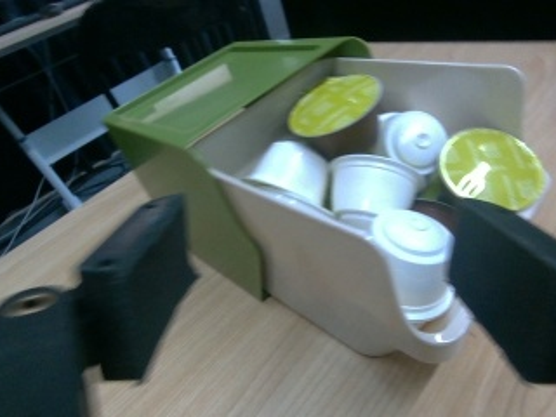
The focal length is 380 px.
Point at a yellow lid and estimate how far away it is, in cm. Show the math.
Pixel: (490, 169)
Endpoints: (442, 154), (545, 180)
Size in pixels = √((545 - 442)² + (180 - 154)²) = 106 px
True size ≈ 5.3 cm
Depth = focal length × true size / size in pixels = 380 × 5.3 / 106 = 19.0 cm
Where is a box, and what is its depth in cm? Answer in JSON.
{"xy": [197, 129], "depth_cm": 20.4}
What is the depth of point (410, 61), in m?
0.223
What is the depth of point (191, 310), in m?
0.280
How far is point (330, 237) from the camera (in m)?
0.146
